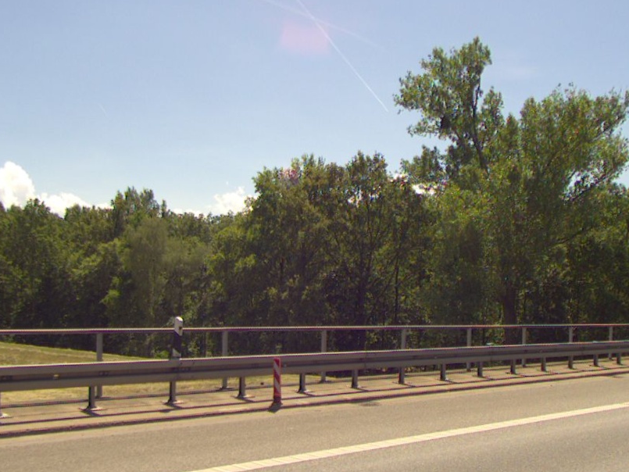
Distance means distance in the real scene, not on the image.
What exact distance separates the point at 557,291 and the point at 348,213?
68.0ft

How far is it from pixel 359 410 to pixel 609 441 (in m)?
3.61

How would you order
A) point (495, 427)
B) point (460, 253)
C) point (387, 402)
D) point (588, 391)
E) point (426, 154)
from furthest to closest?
point (426, 154), point (460, 253), point (588, 391), point (387, 402), point (495, 427)

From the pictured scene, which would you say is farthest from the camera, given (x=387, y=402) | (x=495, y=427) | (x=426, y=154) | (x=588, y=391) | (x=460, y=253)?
(x=426, y=154)

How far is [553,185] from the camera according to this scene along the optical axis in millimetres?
67276

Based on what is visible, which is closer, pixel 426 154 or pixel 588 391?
pixel 588 391

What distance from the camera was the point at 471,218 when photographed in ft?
212

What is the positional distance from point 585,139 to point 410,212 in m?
17.7

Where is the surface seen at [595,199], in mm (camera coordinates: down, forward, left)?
(-2869, 68299, -23922)

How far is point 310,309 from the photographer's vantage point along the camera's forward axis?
7640cm

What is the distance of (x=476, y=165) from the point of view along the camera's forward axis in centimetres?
7002

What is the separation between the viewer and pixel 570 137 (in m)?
67.9

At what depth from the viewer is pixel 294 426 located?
31.9 ft

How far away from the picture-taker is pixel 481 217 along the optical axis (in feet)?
217

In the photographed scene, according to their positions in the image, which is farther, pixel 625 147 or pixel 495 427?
pixel 625 147

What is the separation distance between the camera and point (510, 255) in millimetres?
70107

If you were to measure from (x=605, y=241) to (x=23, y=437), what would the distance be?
236 feet

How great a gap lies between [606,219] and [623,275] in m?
5.06

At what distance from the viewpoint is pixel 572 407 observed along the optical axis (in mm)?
11966

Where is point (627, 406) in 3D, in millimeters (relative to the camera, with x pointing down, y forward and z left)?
(2572, 12228, -4869)

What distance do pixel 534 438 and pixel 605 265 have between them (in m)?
65.1

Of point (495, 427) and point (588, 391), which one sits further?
point (588, 391)

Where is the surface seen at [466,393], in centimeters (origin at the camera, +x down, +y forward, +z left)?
(271, 1382, -270)
